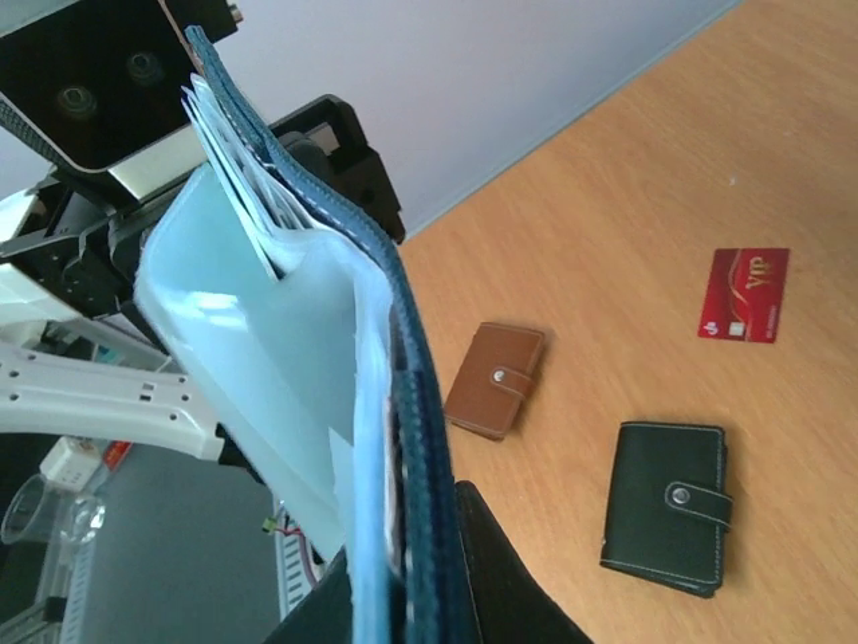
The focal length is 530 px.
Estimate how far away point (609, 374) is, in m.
0.443
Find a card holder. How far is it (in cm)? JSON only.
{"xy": [668, 503], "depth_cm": 35.3}
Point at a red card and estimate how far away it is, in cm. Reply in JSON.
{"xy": [743, 301], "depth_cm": 41.2}
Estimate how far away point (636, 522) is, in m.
0.361
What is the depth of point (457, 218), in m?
0.648
